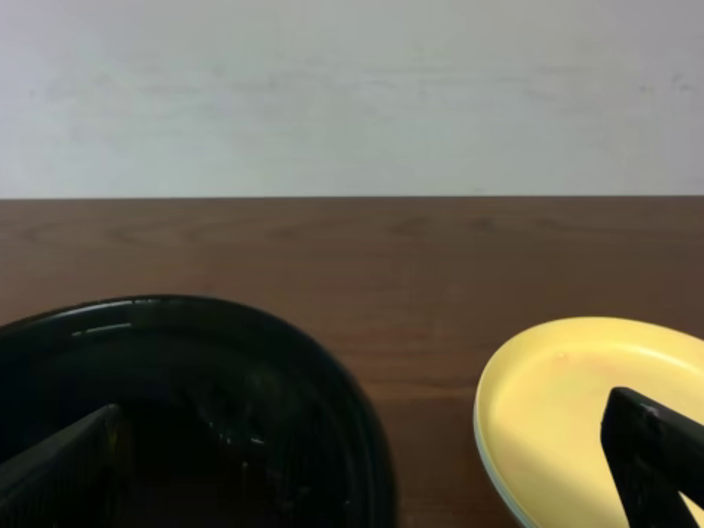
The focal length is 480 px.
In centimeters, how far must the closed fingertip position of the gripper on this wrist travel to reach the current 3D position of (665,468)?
5.3

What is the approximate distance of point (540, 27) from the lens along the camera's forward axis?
0.511 metres

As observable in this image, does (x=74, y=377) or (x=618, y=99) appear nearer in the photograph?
(x=74, y=377)

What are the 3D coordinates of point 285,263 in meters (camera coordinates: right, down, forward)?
(-0.067, -0.001, 0.484)

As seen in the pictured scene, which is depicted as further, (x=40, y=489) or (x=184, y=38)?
(x=184, y=38)

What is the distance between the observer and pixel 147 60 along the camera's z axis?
552mm

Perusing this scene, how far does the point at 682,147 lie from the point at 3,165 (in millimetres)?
870

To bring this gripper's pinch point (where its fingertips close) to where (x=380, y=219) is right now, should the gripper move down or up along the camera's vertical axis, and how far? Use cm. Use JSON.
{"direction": "up", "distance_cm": 8.7}

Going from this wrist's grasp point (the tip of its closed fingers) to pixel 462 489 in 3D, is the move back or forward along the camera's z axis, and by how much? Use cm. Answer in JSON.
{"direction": "forward", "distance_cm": 17.0}

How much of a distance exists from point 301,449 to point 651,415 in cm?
24.0

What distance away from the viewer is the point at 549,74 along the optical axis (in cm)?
53.5

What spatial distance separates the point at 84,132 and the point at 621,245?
648 millimetres

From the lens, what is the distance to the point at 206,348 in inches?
14.32

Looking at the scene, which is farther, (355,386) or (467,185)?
(467,185)

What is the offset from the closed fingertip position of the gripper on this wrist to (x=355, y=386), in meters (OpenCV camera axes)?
(0.002, 0.045, 0.216)

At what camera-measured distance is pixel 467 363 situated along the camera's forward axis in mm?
351

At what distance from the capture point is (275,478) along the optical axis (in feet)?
0.892

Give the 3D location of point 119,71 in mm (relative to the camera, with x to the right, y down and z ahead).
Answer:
(-275, -228, 560)

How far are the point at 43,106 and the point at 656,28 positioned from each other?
2.356ft

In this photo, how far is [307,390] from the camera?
12.68 inches

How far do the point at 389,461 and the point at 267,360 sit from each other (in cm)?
12.2

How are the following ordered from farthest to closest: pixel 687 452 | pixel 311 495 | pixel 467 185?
pixel 467 185
pixel 311 495
pixel 687 452

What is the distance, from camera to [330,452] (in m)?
0.281

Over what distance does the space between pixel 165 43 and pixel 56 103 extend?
167 mm

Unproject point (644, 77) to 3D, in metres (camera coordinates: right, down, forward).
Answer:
(0.330, -0.211, 0.530)

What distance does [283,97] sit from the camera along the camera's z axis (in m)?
0.566

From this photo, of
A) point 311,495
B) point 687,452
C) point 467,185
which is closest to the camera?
point 687,452
